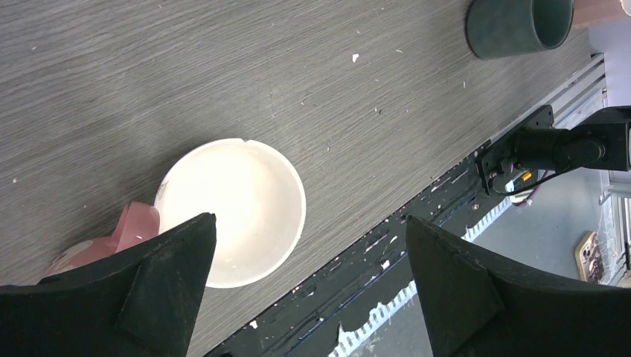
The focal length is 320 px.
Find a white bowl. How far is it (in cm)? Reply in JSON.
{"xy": [233, 180], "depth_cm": 28.8}
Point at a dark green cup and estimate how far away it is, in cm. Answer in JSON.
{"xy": [513, 26], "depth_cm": 36.9}
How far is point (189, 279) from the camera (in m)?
0.116
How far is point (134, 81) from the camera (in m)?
0.253
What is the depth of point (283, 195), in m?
0.278
